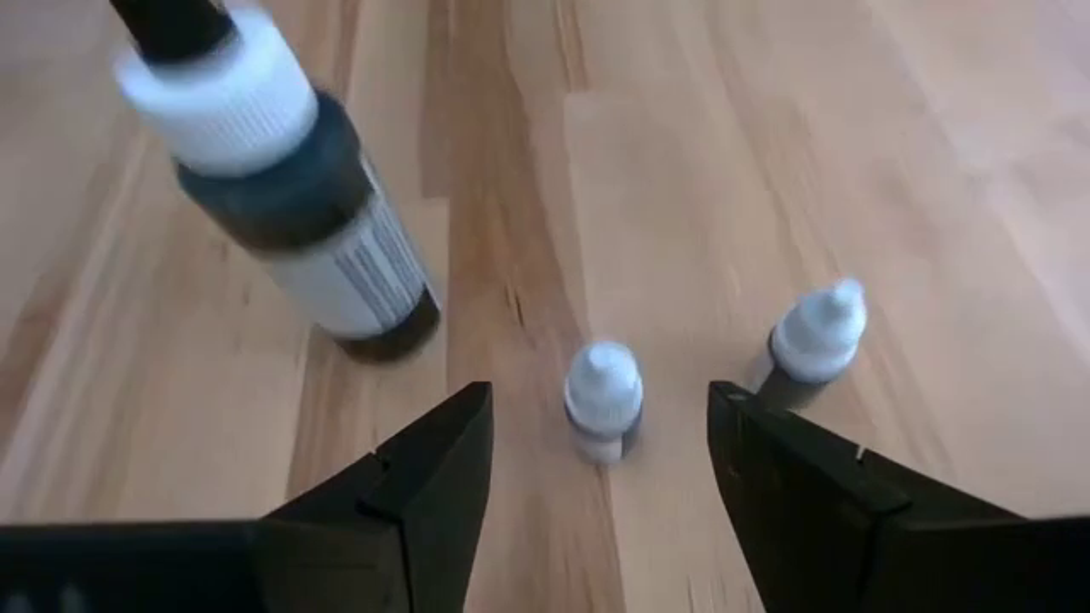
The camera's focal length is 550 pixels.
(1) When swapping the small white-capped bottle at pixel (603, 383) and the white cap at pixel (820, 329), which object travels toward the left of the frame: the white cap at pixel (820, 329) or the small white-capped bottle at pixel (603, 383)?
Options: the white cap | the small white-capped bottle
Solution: the white cap
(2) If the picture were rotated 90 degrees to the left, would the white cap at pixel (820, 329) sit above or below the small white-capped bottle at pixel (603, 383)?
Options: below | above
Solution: above
